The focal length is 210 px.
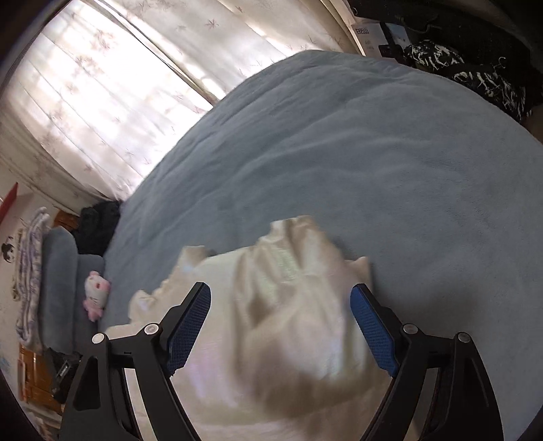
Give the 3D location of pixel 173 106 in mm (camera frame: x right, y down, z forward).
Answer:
(-670, -822, 1086)

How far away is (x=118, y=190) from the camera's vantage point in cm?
141.6

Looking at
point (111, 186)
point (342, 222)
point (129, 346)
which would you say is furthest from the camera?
point (111, 186)

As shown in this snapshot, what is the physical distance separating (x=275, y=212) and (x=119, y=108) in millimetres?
1501

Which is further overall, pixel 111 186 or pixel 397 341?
pixel 111 186

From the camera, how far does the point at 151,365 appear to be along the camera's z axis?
0.163ft

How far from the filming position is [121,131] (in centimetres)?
108.1

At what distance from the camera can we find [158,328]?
0.069 meters

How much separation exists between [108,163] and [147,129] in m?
0.470

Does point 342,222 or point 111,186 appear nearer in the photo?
point 342,222

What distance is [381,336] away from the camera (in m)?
0.073

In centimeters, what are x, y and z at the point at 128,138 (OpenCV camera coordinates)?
(-107.1, -67.1, 113.9)

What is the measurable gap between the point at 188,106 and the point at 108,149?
73.5 centimetres

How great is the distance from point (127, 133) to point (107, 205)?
2.203ft

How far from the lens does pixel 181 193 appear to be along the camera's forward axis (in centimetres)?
49.2

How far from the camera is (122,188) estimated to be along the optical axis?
1.410 m

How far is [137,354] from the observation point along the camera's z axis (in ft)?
0.175
